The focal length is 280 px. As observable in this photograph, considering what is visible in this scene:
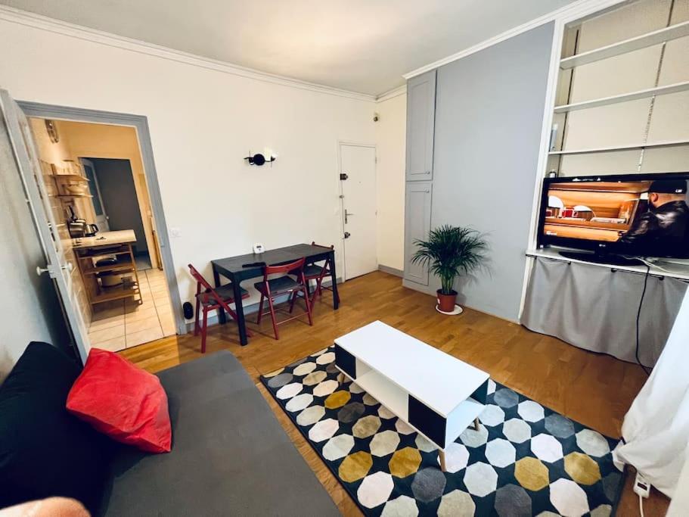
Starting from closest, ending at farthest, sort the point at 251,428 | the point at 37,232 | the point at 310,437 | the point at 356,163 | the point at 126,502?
the point at 126,502 → the point at 251,428 → the point at 310,437 → the point at 37,232 → the point at 356,163

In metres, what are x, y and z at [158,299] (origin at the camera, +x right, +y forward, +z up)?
(-2.67, 4.03, -0.59)

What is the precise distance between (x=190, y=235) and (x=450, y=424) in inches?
113

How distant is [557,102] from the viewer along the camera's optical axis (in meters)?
2.52

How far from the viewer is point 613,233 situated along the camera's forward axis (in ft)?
7.41

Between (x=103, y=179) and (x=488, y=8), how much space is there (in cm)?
762

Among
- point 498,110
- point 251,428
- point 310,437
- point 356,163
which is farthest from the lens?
point 356,163

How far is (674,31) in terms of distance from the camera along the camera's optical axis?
1.91 m

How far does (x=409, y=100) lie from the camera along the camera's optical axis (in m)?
3.53

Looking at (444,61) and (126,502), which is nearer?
(126,502)

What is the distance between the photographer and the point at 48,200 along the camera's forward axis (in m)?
2.01

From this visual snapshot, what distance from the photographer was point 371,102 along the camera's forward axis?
421 cm

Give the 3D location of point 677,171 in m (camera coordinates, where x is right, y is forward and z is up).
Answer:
(2.46, 2.08, 0.64)

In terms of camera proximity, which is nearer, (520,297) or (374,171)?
(520,297)

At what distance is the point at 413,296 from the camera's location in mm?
3768

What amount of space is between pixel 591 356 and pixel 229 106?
4.19 metres

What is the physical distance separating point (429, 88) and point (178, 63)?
265 cm

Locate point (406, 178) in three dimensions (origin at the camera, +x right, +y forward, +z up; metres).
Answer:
(0.84, 3.79, 1.08)

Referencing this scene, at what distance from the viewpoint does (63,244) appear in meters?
2.47

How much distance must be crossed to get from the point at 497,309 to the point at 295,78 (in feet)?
11.7

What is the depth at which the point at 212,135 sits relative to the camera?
295cm

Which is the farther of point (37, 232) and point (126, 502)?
point (37, 232)

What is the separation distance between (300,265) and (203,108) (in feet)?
6.16
